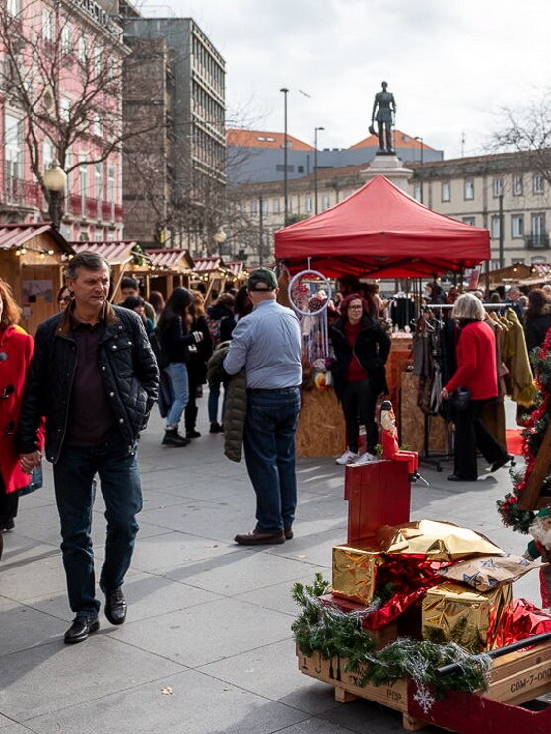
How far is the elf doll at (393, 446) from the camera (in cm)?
509.0
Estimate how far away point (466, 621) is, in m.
4.242
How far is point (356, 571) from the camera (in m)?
4.629
